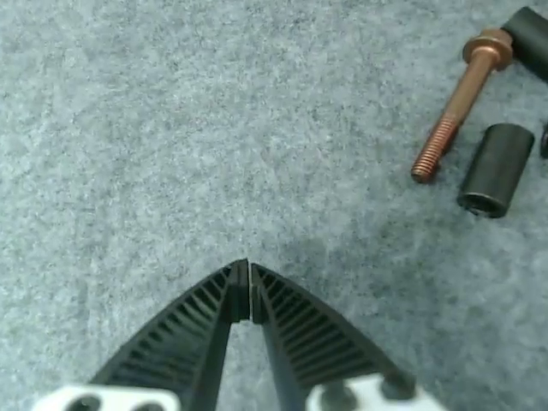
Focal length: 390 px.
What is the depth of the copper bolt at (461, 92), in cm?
17.0
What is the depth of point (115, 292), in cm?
17.0
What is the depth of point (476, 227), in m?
0.155
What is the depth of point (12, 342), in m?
0.170
